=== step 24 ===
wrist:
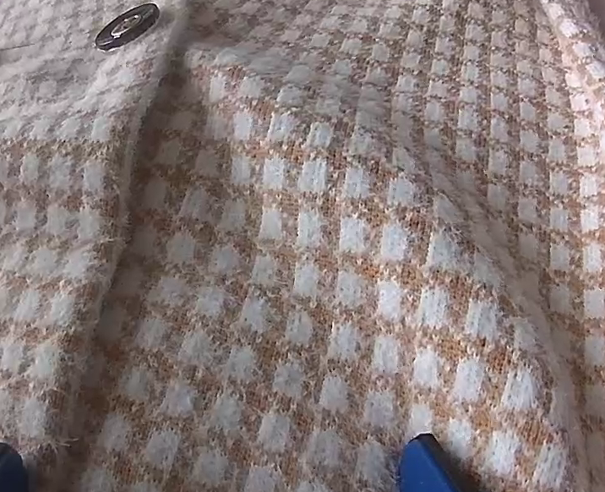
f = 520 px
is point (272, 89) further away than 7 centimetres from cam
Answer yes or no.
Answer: Yes
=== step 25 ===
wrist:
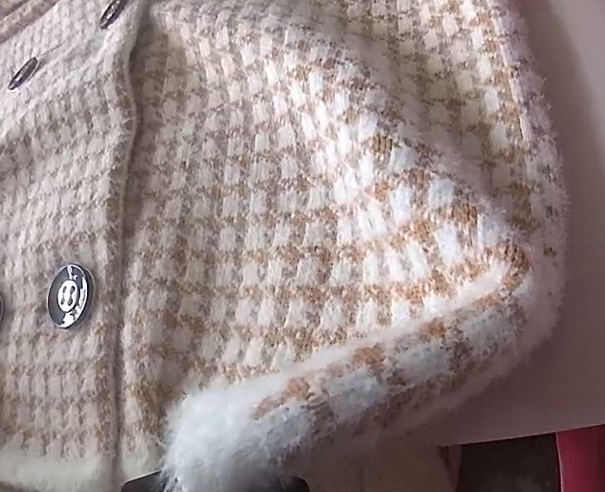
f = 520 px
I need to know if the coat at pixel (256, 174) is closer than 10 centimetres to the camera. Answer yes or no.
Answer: No
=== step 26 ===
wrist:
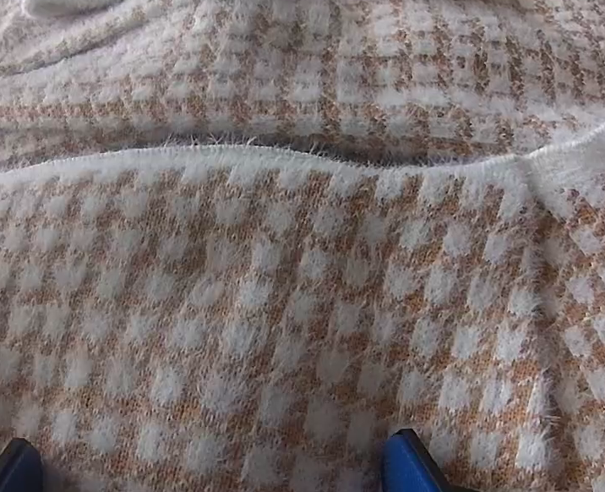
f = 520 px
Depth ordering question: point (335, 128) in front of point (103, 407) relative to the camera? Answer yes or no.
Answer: No
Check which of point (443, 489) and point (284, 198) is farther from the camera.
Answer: Point (284, 198)
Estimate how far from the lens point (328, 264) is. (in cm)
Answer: Roughly 13.3 centimetres
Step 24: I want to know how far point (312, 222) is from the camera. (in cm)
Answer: Roughly 13.4 centimetres
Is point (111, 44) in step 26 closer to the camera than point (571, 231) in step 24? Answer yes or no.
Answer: No
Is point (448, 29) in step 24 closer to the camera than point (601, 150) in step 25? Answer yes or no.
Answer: No
